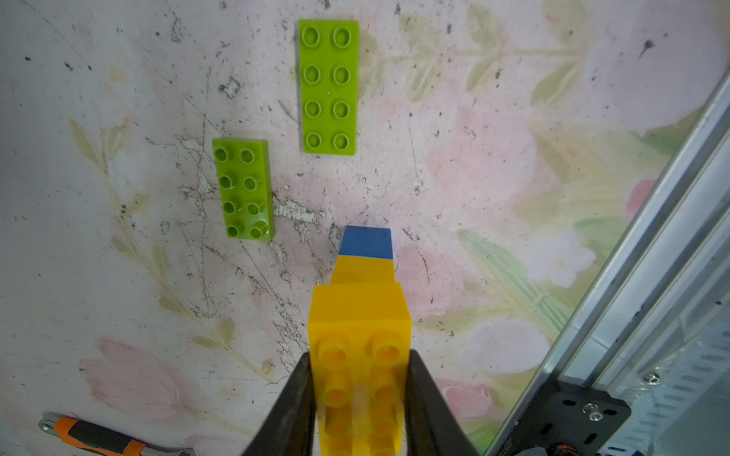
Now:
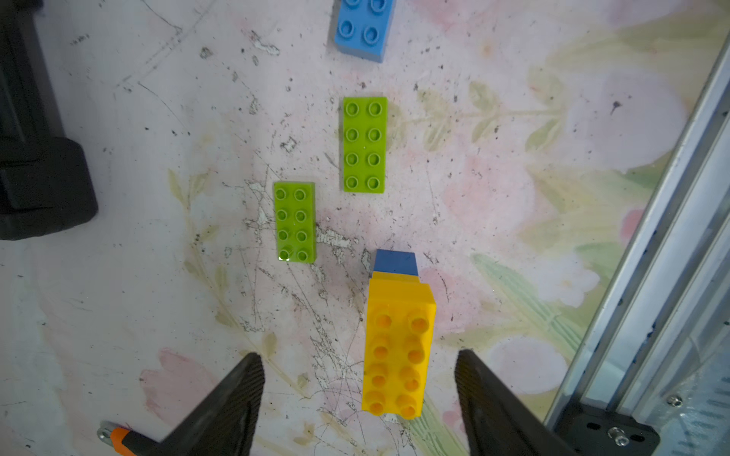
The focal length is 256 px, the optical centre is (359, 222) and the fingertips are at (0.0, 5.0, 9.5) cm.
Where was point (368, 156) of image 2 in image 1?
[334, 105]
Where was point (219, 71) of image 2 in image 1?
out of view
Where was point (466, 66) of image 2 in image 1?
out of view
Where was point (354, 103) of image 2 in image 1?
[313, 28]
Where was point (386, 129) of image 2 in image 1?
[358, 68]
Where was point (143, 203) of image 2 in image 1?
[43, 165]
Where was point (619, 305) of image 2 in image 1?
[611, 285]
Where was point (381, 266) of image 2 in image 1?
[349, 248]
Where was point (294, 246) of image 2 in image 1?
[244, 220]
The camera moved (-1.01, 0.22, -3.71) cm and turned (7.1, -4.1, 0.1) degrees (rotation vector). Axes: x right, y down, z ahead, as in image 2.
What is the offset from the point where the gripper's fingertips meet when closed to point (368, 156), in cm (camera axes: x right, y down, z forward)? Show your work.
Same point in image 1: (334, 105)
Lens distortion: small
Without the rotation = (334, 105) rotated by (-7.1, 4.1, -0.1) degrees = (353, 142)
Disparity in x = 353 - 368 = -15 px
Pixels from centre = 353 - 359 = -6 px
Depth = (focal length * move right - pixels from centre * move ahead) / disparity = (256 * (-1.01) - (-6) * (-3.71)) / (-15) = (-258.56 - 22.26) / (-15) = -280.82 / (-15) = 18.7 cm
Right of the camera ~ 0.6 cm
Down from the camera ~ -4.5 cm
From the fingertips = (right, down, depth) - fingertips = (0.6, -4.5, 18.7) - (0.0, 5.0, 9.5) = (0.6, -9.5, 9.2) cm
Between the fingers? no
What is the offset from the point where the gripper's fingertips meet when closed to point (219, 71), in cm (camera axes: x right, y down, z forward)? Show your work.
Same point in image 1: out of view, so can't triangulate
Depth ~ 19.8 cm
Right of the camera ~ -10.9 cm
Down from the camera ~ -10.9 cm
From the fingertips = (right, down, depth) - fingertips = (-10.9, -10.9, 19.8) - (0.0, 5.0, 9.5) = (-10.9, -15.9, 10.3) cm
Between the fingers? no
